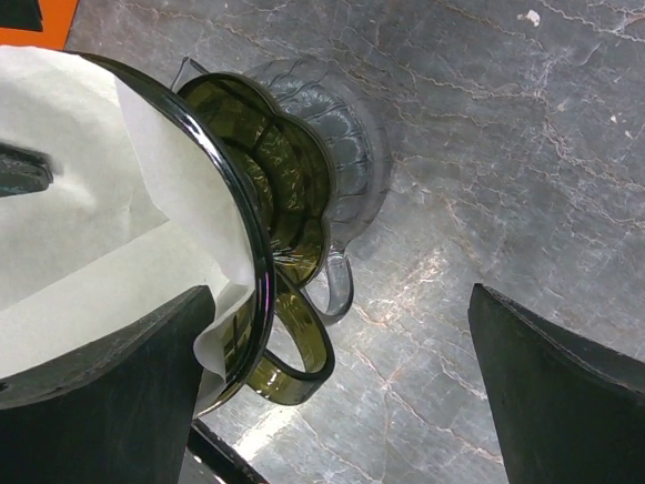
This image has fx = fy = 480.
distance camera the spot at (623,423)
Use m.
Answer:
0.066 metres
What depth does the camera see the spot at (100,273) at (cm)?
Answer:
15.3 centimetres
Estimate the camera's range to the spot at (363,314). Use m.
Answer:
0.306 metres
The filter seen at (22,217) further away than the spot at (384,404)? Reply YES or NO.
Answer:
NO
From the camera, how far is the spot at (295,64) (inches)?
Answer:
10.7 inches
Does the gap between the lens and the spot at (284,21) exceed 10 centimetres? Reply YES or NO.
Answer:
YES
